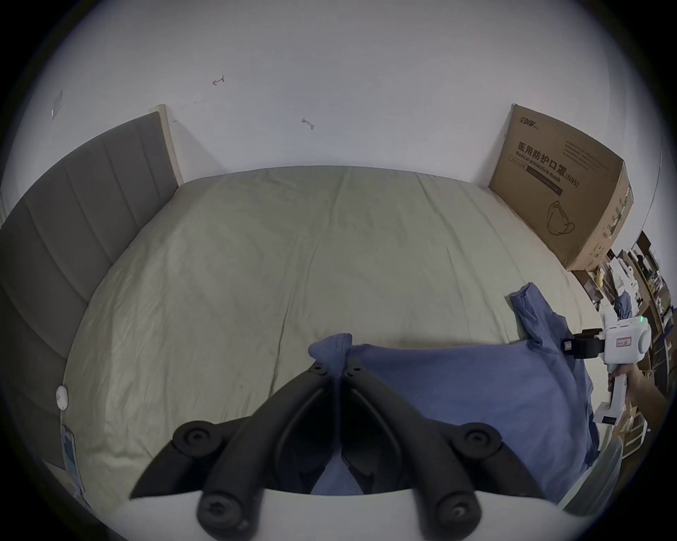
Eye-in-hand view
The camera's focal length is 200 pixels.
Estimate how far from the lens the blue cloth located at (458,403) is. 178 mm
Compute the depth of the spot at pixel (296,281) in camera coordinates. 312 mm
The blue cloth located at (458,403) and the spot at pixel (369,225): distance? 370 mm
